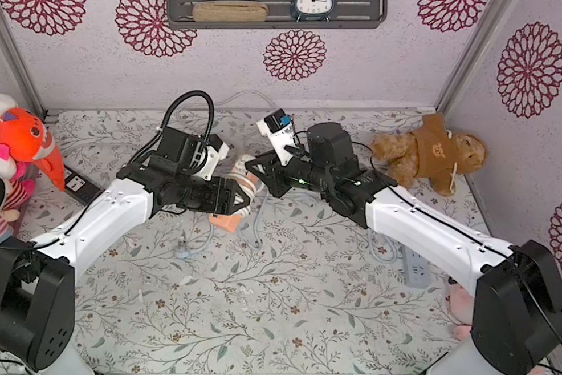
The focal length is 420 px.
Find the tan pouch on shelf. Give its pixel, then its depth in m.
(202, 11), 0.897 m
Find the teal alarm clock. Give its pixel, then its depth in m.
(312, 3), 0.917 m
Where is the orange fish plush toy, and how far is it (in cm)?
(27, 139), 90.8 cm
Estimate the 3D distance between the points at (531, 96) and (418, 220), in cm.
61.0
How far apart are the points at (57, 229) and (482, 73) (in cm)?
110.1
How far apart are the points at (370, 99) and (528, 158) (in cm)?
43.7
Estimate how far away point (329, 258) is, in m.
0.952
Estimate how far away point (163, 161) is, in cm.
69.4
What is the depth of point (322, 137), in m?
0.651
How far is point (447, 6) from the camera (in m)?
1.036
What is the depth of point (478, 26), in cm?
106.5
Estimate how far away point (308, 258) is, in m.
0.953
